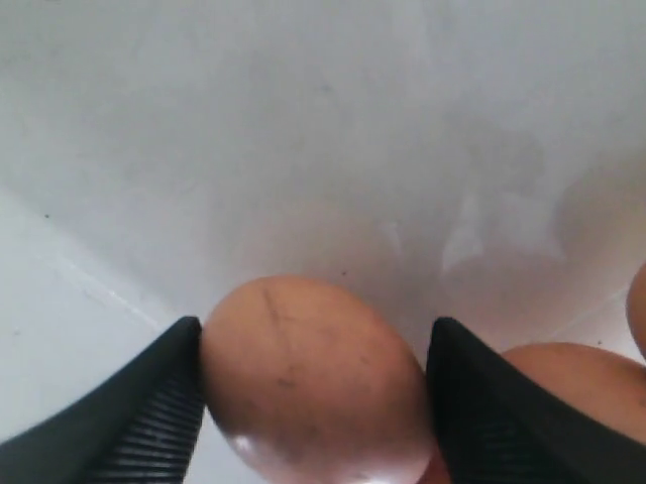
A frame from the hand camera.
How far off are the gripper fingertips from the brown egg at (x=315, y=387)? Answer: I'd put it at 1.9 centimeters.
